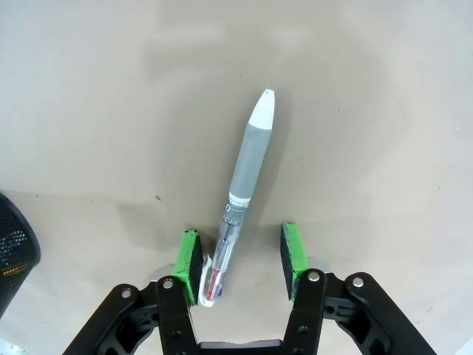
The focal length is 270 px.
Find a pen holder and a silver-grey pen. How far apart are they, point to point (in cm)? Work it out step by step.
Pen holder: at (11, 251), depth ~ 13.4 cm
Silver-grey pen: at (247, 170), depth ~ 12.2 cm
Gap in the image plane ~ 17.0 cm
Depth gap = 13.4 - 12.2 = 1.2 cm
Total distance = sqrt(gap in the image plane**2 + depth gap**2) = sqrt(17.0**2 + 1.2**2) = 17.0 cm
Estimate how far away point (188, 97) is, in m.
0.11
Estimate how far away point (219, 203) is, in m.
0.14
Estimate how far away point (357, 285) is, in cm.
9.2
